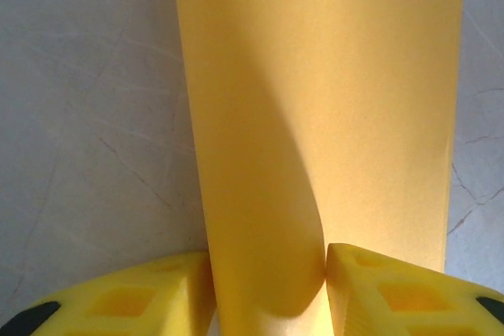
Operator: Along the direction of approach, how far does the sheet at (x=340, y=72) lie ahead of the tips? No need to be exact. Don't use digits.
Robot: Two centimetres
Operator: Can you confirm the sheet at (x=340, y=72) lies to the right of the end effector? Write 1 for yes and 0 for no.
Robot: 1
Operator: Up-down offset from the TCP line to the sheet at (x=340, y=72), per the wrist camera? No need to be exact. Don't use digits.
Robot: Five centimetres up
